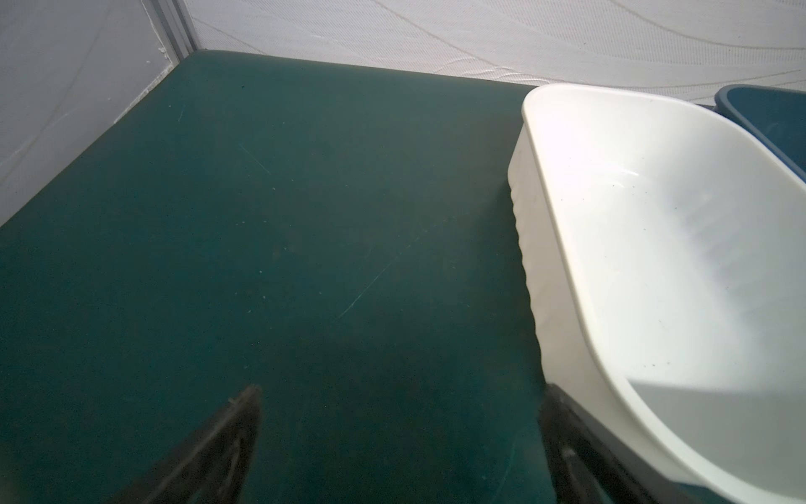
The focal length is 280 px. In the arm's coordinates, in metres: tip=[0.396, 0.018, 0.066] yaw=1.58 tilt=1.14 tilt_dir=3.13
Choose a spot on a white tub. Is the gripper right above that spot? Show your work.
White tub: at (661, 208)
Where the gripper would land: (389, 431)
Error right in the image ≈ 0.230 m
Error up in the image ≈ 0.149 m
Image right, in the arm's axes = (cos(yaw), sin(yaw)) = (cos(1.58), sin(1.58)) = (-0.009, 1.000)
Image up, in the arm's axes = (-sin(yaw), cos(yaw)) = (-1.000, -0.009)
Move = error right * image right + error up * image up = 0.230 * (-0.009, 1.000) + 0.149 * (-1.000, -0.009) = (-0.151, 0.229) m
New position = tip + move = (0.396, 0.018) + (-0.151, 0.229) = (0.245, 0.247) m
Length of the move = sqrt((-0.151)^2 + 0.229^2) = 0.274 m
Lined up (within 0.02 m)? 0.274 >= 0.02, so no
